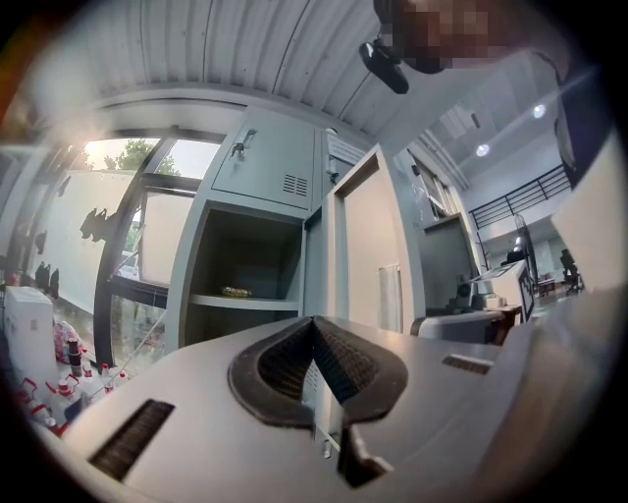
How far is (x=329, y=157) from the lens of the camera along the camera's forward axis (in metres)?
0.49

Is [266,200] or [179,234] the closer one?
[266,200]

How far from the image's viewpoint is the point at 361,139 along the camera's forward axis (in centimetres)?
132.9

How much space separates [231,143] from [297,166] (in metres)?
0.21

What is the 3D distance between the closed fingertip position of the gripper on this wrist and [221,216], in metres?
0.38

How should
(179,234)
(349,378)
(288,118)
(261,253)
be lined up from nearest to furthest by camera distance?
(349,378) < (288,118) < (261,253) < (179,234)

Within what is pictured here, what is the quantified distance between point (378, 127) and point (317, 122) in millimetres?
731

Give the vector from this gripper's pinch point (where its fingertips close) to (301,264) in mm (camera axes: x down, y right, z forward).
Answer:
(-16, -33, 230)

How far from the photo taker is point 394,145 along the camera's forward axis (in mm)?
1274

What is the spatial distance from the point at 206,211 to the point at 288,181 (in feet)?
0.75

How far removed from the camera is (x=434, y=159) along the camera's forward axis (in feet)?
10.78

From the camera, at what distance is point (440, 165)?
11.215ft

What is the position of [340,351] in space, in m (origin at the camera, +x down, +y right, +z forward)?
(0.060, 0.016, 0.076)

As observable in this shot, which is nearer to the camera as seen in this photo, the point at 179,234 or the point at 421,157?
the point at 179,234

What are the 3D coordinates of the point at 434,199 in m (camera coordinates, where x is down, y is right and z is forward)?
(-1.142, 2.865, 2.827)

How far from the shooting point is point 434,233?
1.135 feet

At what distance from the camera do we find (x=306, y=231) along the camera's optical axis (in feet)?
1.21

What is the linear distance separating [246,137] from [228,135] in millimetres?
60

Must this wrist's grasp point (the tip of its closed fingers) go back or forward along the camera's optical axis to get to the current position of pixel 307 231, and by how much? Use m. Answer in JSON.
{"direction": "forward", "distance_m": 0.259}

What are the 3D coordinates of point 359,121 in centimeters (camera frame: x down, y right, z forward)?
(-139.0, 51.6, 128.9)

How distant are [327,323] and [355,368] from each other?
0.122 ft

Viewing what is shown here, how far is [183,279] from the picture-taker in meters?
0.23

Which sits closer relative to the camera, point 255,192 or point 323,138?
point 255,192

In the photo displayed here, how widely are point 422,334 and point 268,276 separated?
2.213 feet

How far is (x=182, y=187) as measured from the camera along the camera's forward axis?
2.897ft

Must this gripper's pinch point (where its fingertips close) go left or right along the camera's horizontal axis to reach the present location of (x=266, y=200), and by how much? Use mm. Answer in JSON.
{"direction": "left", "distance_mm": 122}

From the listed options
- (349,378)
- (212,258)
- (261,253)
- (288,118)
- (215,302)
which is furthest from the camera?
(261,253)
